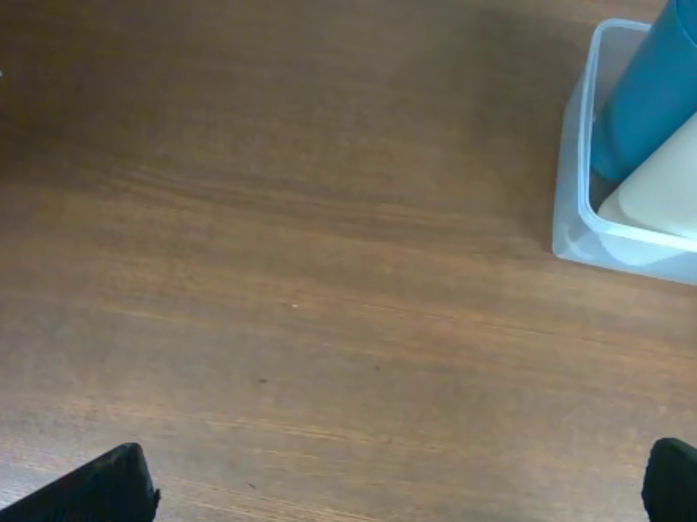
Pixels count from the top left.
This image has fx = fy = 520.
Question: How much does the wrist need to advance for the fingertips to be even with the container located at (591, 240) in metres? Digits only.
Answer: 0.293

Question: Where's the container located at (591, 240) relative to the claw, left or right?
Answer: right

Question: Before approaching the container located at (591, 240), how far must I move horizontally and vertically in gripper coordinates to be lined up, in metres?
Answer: right: 0.141, then down: 0.067

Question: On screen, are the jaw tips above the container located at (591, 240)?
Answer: no

